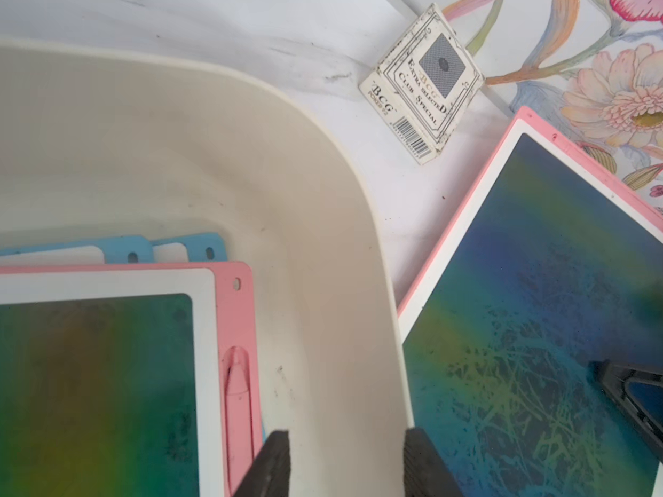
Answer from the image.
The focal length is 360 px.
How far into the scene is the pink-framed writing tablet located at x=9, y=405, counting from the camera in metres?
0.105 m
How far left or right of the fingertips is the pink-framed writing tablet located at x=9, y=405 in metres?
0.100 m left
